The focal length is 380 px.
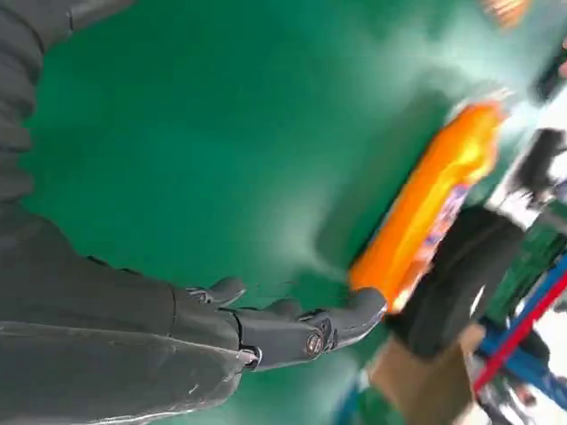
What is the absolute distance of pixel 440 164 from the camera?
1.428 ft

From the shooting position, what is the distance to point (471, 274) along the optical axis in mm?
568

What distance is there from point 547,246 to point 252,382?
7.050 ft

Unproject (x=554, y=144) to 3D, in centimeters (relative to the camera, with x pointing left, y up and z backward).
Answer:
(-51.4, 12.9, -71.0)

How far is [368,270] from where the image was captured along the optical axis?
1.565 ft

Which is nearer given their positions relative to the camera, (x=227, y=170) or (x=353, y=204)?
(x=227, y=170)

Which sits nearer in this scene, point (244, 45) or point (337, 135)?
point (244, 45)

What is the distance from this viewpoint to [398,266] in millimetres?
461

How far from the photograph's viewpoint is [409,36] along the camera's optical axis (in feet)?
1.144

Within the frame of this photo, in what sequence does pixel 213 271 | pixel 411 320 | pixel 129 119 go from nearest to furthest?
pixel 129 119 → pixel 213 271 → pixel 411 320

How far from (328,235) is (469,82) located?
25.5 centimetres

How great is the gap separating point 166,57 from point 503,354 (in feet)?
8.070

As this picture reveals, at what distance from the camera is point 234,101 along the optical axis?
0.888 feet

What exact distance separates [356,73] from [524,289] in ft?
7.444

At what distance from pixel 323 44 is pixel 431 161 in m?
0.219

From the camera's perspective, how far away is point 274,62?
273 millimetres

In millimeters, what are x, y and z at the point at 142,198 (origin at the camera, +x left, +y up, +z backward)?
(97, 9, -266)

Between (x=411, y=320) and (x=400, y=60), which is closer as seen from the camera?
(x=400, y=60)

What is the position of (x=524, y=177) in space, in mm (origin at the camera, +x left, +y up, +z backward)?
(-478, 69, -743)

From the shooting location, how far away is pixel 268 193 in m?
0.342

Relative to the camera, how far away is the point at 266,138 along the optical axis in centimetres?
30.7

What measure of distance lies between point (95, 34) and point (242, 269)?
23.6cm

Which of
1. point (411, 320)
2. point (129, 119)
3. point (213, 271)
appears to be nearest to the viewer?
point (129, 119)
